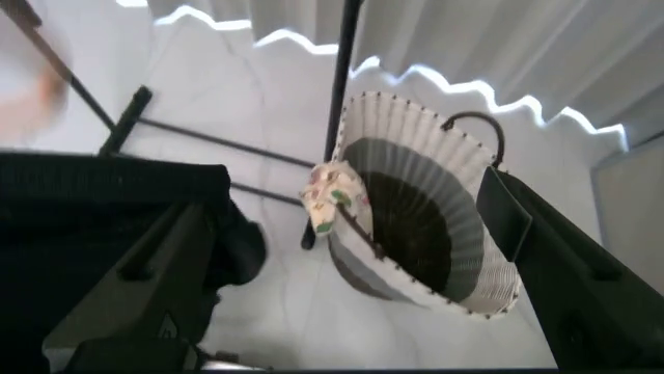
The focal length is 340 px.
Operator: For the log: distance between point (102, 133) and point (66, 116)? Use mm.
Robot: 143
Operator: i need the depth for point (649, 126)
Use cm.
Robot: 129.7
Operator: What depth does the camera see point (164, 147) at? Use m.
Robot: 1.149
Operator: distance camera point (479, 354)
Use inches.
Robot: 38.6
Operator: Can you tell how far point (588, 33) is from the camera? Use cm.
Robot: 108.8
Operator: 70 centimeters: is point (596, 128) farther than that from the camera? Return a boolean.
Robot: true
